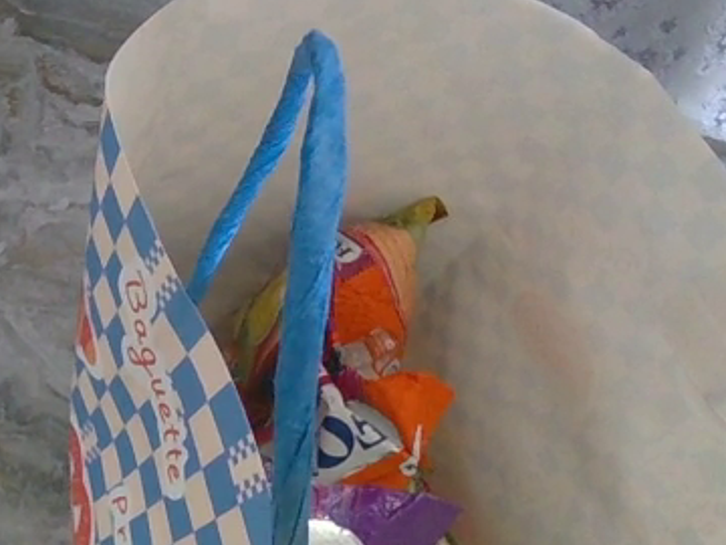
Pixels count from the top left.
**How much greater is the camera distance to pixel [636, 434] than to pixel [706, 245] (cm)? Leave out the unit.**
4.1

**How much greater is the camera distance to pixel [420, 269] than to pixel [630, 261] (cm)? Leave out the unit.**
9.2

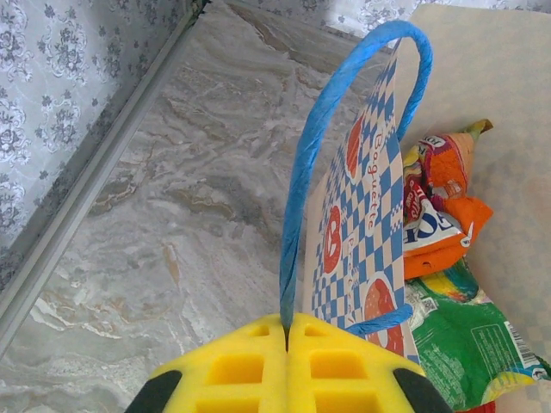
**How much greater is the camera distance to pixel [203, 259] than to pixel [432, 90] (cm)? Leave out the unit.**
12.8

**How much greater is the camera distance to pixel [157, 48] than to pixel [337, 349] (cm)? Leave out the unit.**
48.4

